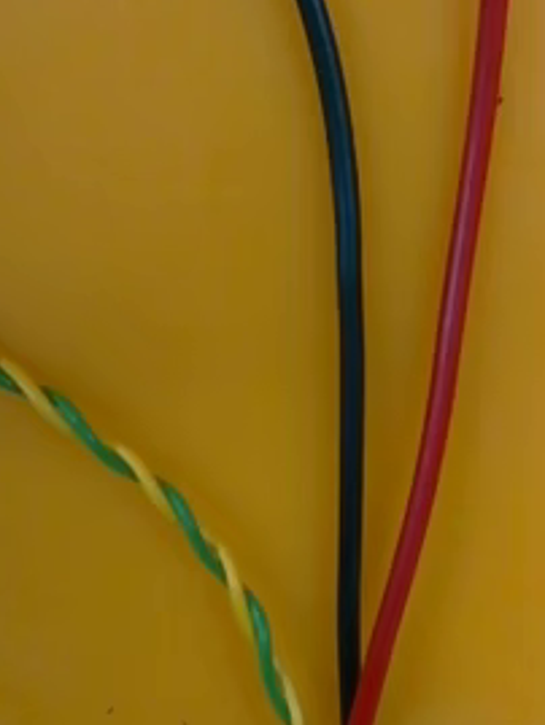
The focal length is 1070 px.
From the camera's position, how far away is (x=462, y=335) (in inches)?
3.19

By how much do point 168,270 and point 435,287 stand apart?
2.0 centimetres

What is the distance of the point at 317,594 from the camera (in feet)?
0.284

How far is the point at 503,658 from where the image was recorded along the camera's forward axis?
3.41 inches

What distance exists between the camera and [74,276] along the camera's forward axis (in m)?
0.082

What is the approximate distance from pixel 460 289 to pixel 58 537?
0.123 feet

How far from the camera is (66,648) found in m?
0.089

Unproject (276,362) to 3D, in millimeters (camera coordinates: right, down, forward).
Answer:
(0, 0, 83)

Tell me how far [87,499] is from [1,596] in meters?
0.012

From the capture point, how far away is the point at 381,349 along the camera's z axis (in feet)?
0.268

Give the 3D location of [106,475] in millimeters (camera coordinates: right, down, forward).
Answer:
(-13, 9, 85)

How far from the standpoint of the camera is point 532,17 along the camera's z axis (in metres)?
0.076

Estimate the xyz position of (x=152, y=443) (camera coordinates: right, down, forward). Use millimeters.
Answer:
(-9, 6, 84)

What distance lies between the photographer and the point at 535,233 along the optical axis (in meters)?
0.079

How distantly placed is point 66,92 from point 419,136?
0.025 metres

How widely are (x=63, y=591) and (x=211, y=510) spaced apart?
0.014 m

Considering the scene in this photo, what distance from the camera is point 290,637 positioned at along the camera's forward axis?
0.286 feet
